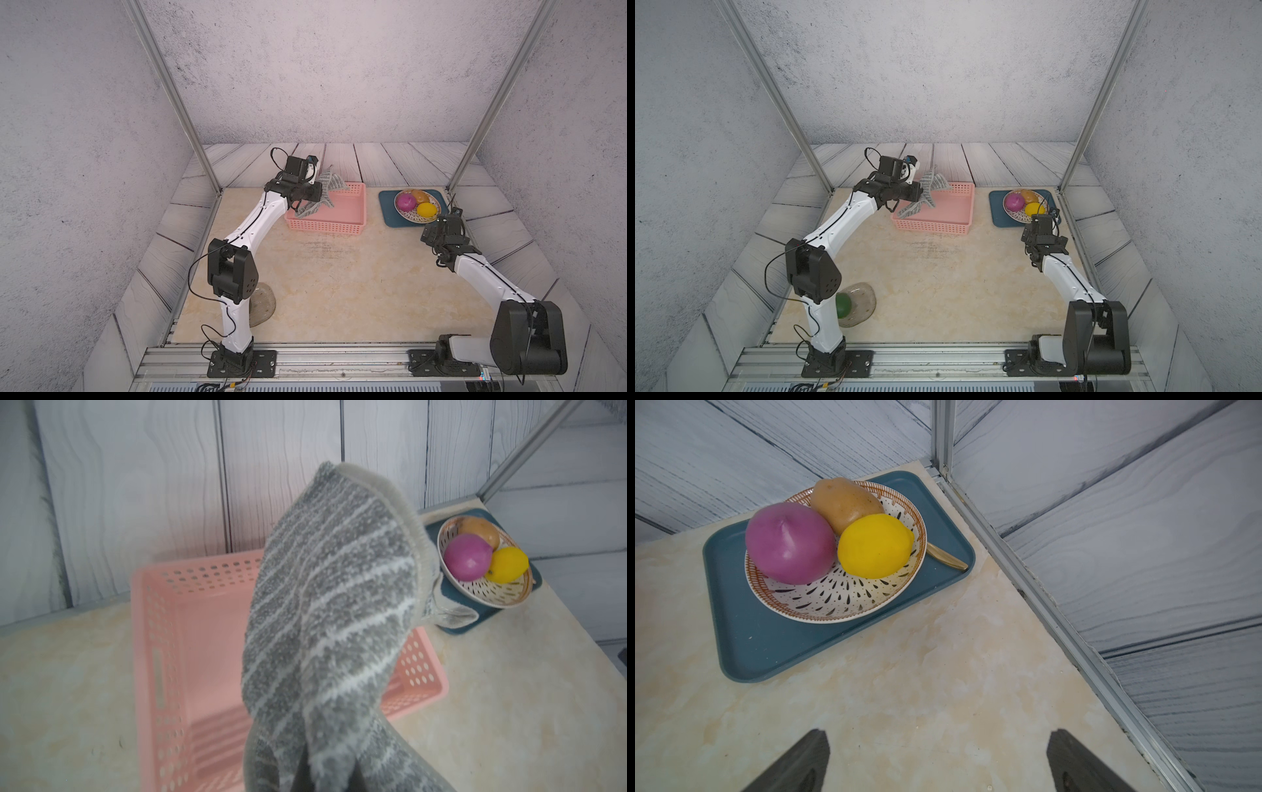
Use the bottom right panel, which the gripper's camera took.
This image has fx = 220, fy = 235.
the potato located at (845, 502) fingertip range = 9.7 inches
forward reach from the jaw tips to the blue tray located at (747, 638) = 5.3 inches
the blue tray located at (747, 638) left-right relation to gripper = left
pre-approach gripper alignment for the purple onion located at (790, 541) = left by 6.0 inches, up by 1.7 inches
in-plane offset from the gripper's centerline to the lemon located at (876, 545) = left by 2.8 inches, up by 1.5 inches
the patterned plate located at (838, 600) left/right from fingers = left by 4.9 inches
